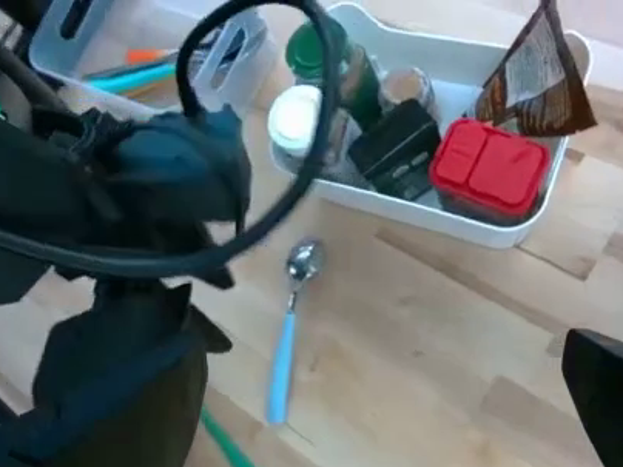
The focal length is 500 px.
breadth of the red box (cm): 6.7
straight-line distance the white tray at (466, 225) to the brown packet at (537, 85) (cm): 10.1
